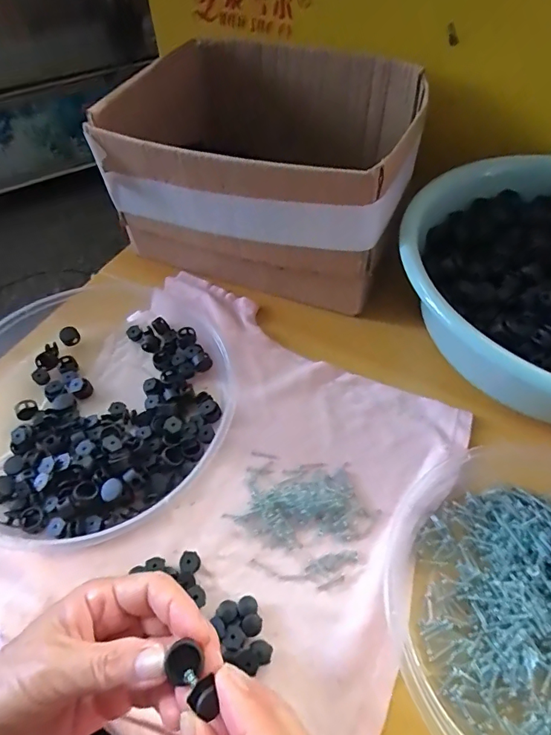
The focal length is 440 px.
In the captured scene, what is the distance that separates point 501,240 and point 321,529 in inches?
11.17

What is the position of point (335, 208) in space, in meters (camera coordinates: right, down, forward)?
(0.047, -0.125, 0.349)

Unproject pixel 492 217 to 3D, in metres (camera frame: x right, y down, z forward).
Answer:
(0.202, -0.140, 0.411)

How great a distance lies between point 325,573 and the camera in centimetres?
30.3

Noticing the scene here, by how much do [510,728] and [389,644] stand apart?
0.245 ft

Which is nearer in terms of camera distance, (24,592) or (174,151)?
(24,592)

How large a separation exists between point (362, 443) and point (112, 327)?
268mm

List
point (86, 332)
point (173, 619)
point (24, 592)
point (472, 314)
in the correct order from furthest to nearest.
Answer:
point (86, 332) → point (472, 314) → point (24, 592) → point (173, 619)

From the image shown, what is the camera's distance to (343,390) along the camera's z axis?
0.39 m

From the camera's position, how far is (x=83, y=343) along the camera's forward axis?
16.83 inches

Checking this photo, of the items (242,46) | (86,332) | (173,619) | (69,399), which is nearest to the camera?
(173,619)

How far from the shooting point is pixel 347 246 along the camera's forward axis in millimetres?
375

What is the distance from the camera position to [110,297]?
46.3cm

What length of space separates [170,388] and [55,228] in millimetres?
1396

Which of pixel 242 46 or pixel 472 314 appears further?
pixel 242 46

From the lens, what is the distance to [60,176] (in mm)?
1387

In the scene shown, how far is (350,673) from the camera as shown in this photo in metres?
0.27

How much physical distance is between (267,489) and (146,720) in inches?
6.05

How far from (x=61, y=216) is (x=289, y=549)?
4.977 ft

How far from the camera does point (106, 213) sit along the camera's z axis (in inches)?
59.72

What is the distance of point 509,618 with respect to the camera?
0.27m

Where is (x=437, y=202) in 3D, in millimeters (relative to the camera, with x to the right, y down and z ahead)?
(151, -154, 413)

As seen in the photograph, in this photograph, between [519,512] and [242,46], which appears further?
[242,46]
